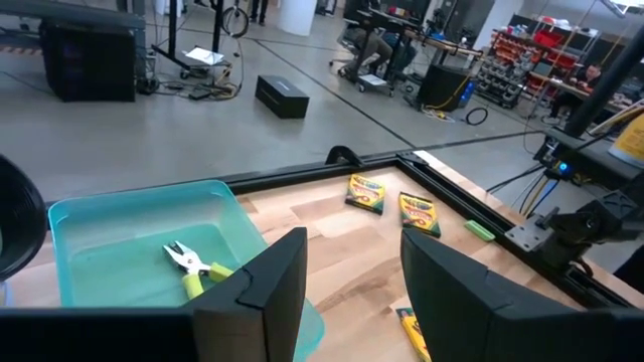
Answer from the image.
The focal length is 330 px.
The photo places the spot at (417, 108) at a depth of 4.38 m.
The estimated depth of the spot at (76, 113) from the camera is 2.14 m.
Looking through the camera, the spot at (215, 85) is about 3.07 m away.
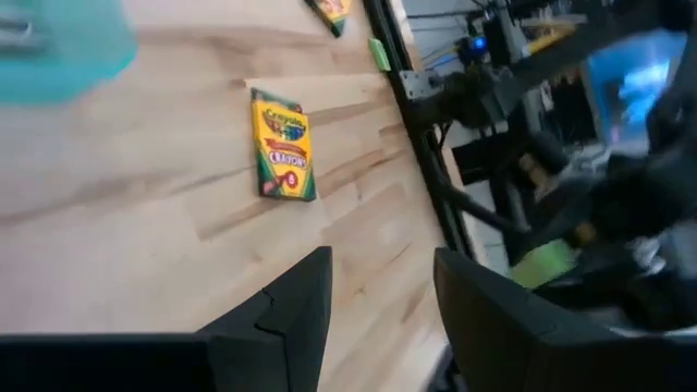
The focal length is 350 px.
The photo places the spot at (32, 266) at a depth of 0.20 m.
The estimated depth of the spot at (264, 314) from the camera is 0.07 m.
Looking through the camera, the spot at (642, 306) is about 0.29 m away.
